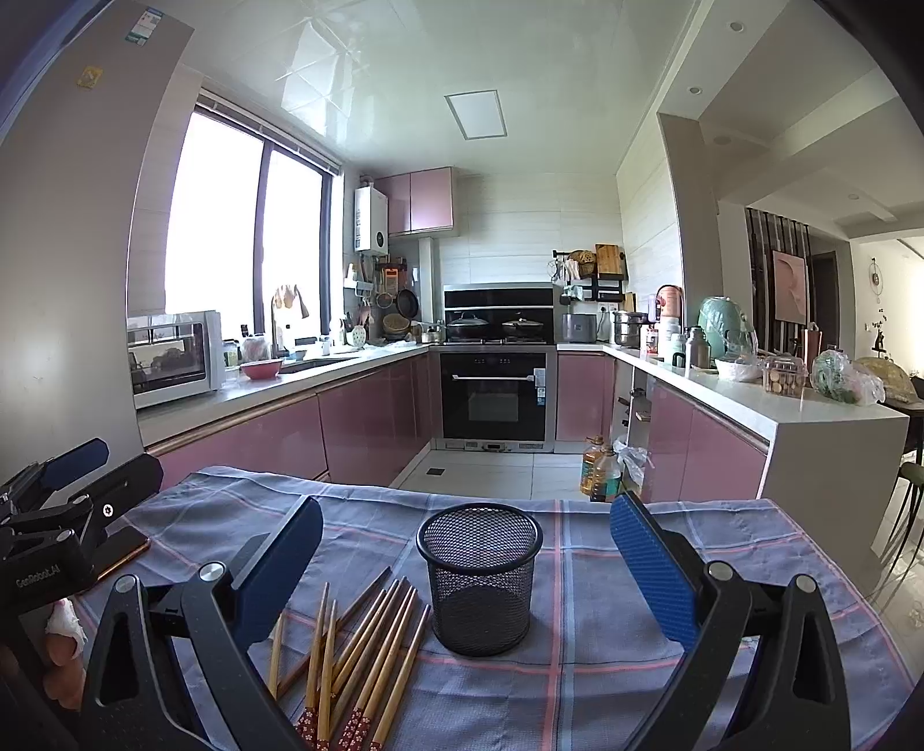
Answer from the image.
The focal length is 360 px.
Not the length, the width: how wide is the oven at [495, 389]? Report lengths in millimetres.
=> Around 828 millimetres
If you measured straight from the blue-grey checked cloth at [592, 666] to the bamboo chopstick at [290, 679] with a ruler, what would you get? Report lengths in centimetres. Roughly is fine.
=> Around 23 centimetres
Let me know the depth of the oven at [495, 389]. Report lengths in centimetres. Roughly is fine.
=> Around 250 centimetres
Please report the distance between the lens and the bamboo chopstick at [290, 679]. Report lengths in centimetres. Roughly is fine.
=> Around 18 centimetres
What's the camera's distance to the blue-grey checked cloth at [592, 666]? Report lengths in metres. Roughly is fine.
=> Around 0.19 metres
